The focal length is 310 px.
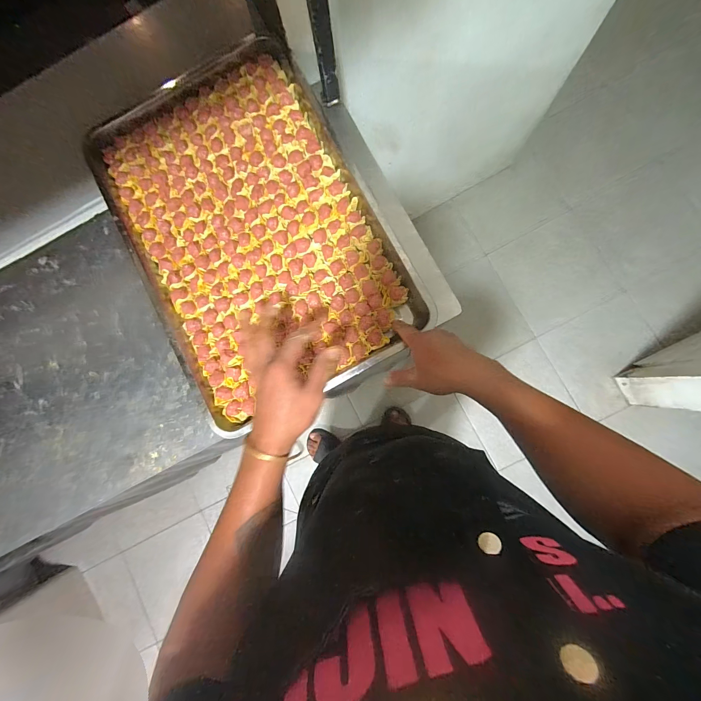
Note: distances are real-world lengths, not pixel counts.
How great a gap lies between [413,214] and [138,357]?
108.1 cm

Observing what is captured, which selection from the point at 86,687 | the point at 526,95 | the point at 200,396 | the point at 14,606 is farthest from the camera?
the point at 86,687

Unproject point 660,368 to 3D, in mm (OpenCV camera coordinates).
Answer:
(1027, 59, 1034)

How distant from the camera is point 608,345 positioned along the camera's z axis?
4.046ft

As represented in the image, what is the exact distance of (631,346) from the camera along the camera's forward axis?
121.5 centimetres

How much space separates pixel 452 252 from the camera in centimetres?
125.6

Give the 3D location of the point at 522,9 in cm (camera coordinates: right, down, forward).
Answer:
(37.1, -73.4, 67.1)

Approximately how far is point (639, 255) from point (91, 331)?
1733 millimetres

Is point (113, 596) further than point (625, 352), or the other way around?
point (113, 596)

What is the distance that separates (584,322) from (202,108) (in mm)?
1430

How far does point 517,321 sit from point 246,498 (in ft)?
4.02

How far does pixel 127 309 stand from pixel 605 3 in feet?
4.08

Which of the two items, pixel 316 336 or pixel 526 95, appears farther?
pixel 526 95

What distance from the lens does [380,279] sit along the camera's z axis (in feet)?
1.64

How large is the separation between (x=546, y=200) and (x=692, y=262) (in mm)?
562

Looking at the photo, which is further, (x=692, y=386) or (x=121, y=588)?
(x=121, y=588)

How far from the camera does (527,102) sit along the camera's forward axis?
0.94 metres

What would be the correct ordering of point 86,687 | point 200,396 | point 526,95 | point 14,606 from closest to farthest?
1. point 200,396
2. point 526,95
3. point 14,606
4. point 86,687

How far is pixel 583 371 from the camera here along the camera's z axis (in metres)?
1.23

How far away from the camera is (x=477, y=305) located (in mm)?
1246

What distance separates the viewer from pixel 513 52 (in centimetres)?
76.4

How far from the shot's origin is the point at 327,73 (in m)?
0.51

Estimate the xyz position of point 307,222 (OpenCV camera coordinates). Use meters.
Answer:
(-0.071, -0.211, 0.515)
